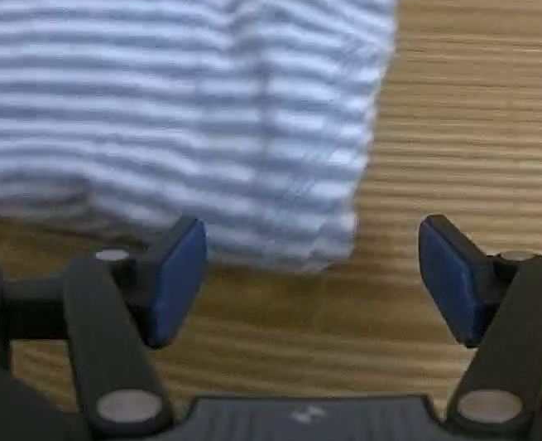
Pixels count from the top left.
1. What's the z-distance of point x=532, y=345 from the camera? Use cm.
7.4 cm.
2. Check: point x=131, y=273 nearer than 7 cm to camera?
No.
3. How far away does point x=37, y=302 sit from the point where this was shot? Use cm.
9.5 cm.
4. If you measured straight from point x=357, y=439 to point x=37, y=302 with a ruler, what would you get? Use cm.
5.9 cm.
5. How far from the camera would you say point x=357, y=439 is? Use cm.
5.8 cm.
